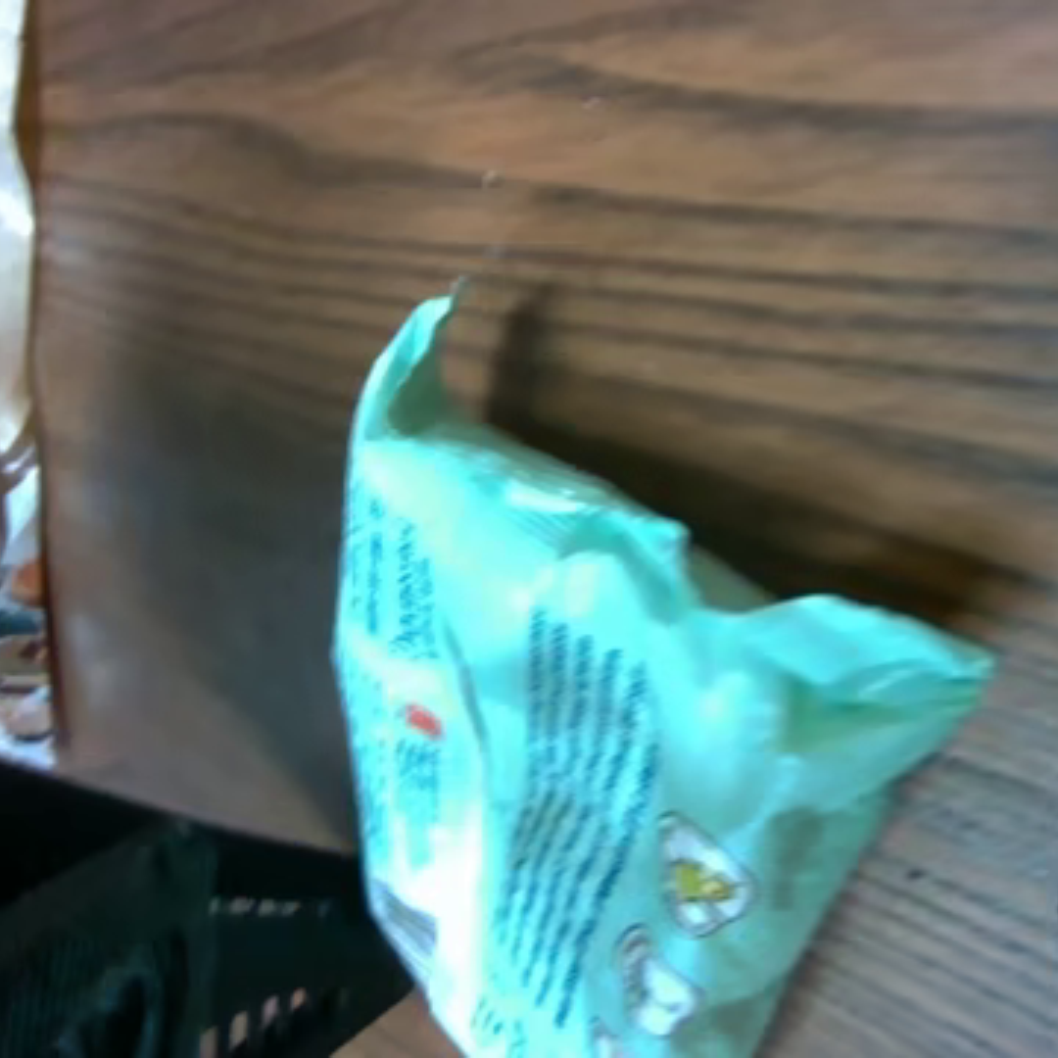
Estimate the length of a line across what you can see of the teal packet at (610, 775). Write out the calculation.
Physical span ≈ 6.7 cm
Opposite edges: (343, 599), (821, 915)
Span in the image = √((821 - 343)² + (915 - 599)²) = 573 px
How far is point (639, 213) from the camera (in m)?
0.109
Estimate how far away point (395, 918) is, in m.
0.137
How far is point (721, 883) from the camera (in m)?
0.096
